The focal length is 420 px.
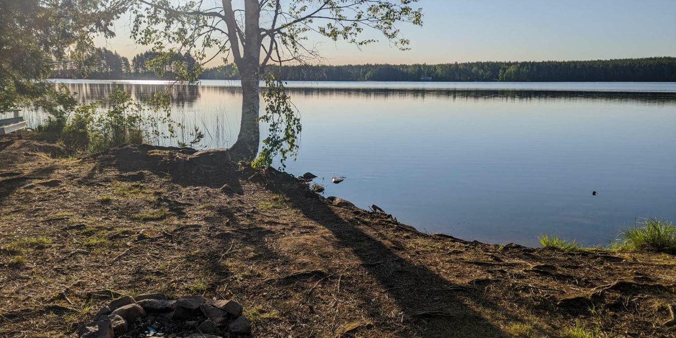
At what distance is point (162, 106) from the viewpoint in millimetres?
12070

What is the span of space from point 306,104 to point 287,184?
32.6 metres

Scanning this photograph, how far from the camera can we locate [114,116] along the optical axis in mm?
13734

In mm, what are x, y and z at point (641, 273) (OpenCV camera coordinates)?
(3790, 1309, 5262)

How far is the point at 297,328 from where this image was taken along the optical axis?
3928 millimetres

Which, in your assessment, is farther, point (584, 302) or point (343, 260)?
point (343, 260)

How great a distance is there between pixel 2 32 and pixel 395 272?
11800mm

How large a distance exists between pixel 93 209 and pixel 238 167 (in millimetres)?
3834

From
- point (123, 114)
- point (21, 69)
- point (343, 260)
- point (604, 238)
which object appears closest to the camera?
point (343, 260)

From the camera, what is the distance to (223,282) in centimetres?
468

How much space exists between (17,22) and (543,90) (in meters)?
81.3

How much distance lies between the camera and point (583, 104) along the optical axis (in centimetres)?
4228

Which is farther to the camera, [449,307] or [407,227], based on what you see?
[407,227]

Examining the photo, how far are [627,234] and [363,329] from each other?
5.95 m

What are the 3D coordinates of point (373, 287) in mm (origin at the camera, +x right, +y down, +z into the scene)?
(400, 1331, 4730)

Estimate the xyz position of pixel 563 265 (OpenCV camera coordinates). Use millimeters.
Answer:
(3017, 1288, 5629)

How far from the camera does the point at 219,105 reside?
117 ft

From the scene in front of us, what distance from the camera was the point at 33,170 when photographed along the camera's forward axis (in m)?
8.95

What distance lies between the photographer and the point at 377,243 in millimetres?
6180

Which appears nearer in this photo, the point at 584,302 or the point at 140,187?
the point at 584,302

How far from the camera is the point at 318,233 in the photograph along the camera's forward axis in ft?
21.2

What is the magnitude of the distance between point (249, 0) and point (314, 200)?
5646 millimetres

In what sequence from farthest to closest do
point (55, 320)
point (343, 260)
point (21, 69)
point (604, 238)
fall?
1. point (21, 69)
2. point (604, 238)
3. point (343, 260)
4. point (55, 320)
